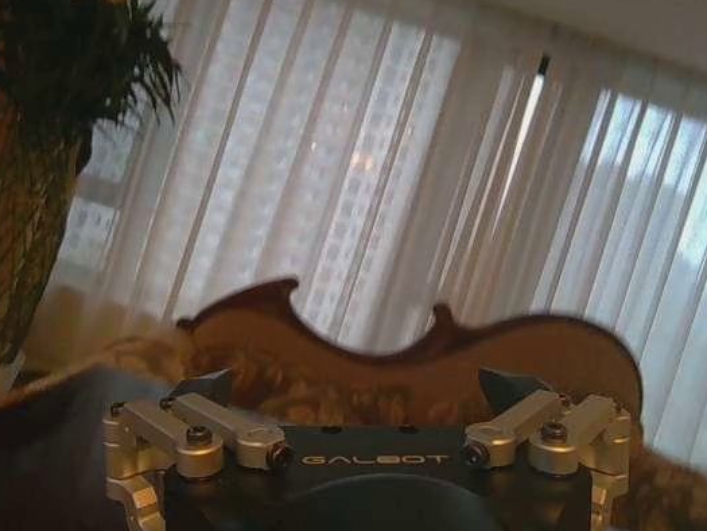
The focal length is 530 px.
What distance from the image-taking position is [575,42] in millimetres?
2533

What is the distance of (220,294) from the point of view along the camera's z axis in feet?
8.079

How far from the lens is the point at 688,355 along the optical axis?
8.499 feet

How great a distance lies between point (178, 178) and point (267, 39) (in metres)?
0.772

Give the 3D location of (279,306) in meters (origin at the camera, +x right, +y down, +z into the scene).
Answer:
(-0.266, 0.146, 1.893)

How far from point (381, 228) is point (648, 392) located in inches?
59.06

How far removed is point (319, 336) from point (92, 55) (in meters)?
1.195

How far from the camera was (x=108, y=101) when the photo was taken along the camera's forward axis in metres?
1.739

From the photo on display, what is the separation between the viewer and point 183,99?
244.2 cm

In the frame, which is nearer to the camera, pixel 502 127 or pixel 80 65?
pixel 80 65

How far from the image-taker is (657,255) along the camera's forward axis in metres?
2.581

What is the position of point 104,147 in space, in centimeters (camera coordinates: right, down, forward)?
(-117.7, -55.8, 243.8)

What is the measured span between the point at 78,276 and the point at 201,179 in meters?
0.745

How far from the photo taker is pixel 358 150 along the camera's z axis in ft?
8.148

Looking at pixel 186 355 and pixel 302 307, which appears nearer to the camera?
pixel 186 355

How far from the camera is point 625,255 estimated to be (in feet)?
8.453

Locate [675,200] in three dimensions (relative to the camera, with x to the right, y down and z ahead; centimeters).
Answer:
(153.8, -31.4, 257.9)

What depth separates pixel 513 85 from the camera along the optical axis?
252.1 centimetres

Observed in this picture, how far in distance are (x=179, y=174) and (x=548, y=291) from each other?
183.4 centimetres

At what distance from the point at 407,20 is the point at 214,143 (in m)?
1.071
